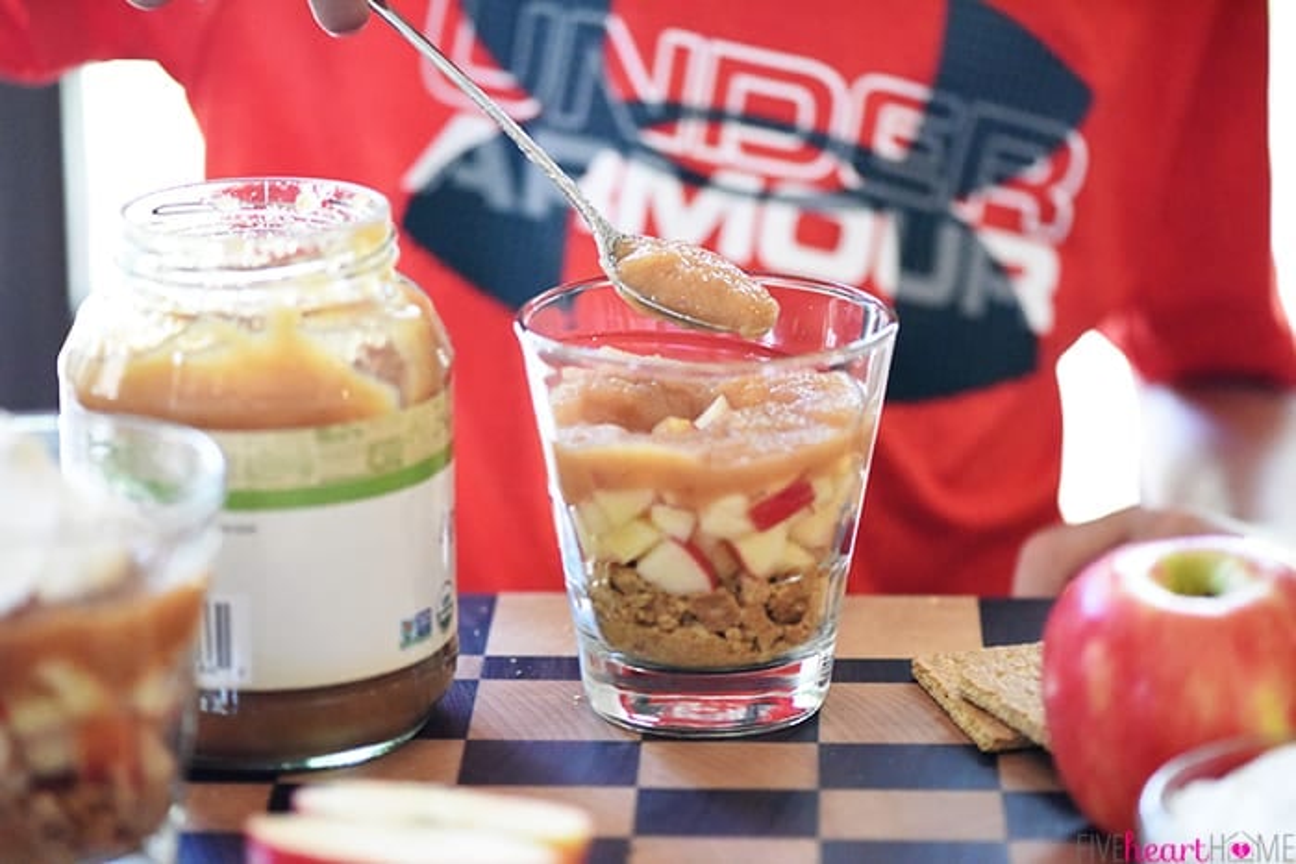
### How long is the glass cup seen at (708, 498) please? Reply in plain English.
The object referred to as the glass cup seen at (708, 498) is roughly 11.0 cm long.

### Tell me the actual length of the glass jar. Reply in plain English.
The estimated length of the glass jar is 13.5 cm.

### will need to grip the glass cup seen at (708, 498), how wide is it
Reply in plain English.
In reality, the glass cup seen at (708, 498) is 7.3 cm wide.

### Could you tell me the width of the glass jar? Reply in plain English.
The glass jar is approximately 8.9 cm in width.

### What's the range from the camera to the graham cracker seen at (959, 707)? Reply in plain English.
The distance from the camera to the graham cracker seen at (959, 707) is 71.8 cm.

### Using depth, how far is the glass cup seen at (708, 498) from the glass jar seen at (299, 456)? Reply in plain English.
The actual distance between the glass cup seen at (708, 498) and the glass jar seen at (299, 456) is close to 9.6 cm.

